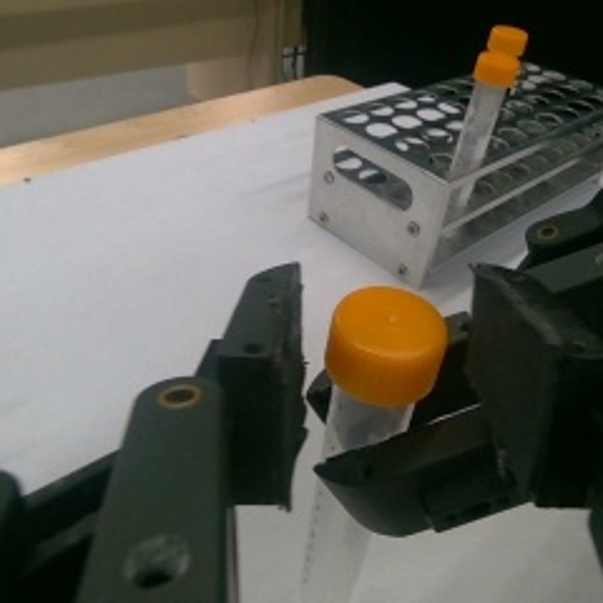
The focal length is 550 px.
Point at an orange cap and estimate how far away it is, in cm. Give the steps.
Position in the image: (385, 350)
Endpoints: (366, 400), (403, 290)
Span in the image = sqrt((403 - 366)^2 + (400 - 290)^2) = 116 px
Physical span ≈ 2.0 cm
Depth = focal length * physical span / span in the image = 550 * 2.0 / 116 = 9.5 cm
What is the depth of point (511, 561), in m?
0.208
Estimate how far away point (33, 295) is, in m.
0.296
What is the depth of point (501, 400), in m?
0.083
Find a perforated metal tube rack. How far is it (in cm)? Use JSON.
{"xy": [385, 204], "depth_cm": 32.1}
